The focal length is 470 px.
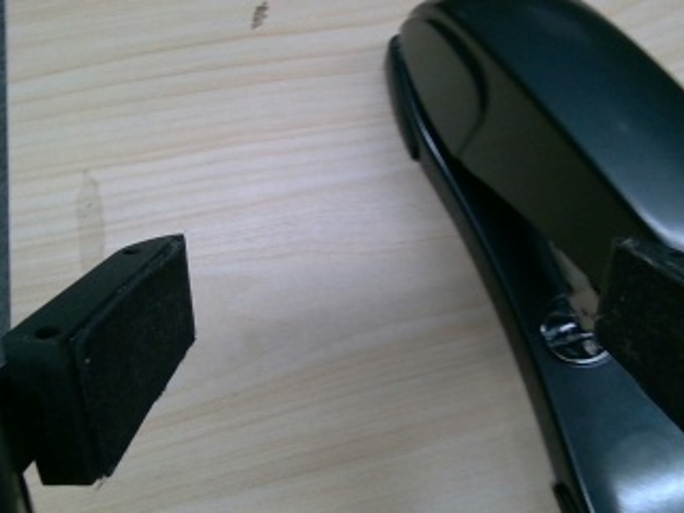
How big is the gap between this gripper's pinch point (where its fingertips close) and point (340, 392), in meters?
0.068

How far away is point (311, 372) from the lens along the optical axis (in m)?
0.167

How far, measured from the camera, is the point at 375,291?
17.6 centimetres

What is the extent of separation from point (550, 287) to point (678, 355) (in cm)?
9.1

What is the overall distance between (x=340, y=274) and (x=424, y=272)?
0.105 feet

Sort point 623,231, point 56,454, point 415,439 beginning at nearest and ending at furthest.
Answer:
1. point 56,454
2. point 623,231
3. point 415,439

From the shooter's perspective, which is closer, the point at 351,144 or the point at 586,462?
the point at 586,462

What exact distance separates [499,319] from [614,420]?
50 millimetres

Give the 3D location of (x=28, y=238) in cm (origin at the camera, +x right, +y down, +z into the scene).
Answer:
(-12.1, -0.7, 18.6)

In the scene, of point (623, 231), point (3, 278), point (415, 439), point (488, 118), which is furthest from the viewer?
point (3, 278)

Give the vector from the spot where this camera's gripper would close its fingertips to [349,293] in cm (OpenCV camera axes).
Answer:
(-1.2, 0.7, 6.3)

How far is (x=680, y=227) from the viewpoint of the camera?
0.098 meters

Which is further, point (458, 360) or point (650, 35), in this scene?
point (650, 35)

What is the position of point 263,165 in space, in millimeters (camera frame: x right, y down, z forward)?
(-32, -37, 193)

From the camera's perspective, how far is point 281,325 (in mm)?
173

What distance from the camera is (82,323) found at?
6.6 cm

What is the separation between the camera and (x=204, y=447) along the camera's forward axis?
16.1 cm

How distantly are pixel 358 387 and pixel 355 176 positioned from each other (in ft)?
0.274

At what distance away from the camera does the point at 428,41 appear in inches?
6.21

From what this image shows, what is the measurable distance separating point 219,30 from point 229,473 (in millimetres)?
185

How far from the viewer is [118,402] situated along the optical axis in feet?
0.239

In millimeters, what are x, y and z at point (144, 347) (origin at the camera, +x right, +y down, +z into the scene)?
(-33, 15, 80)

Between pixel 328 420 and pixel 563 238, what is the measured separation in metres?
0.099

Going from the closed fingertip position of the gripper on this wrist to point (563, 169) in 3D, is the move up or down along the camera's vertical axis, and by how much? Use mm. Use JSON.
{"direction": "up", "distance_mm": 30}

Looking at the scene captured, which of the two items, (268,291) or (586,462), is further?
(268,291)

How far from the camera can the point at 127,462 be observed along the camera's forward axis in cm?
16.1

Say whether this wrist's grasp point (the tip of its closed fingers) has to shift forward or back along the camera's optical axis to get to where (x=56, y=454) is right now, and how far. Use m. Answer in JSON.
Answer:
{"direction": "back", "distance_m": 0.047}
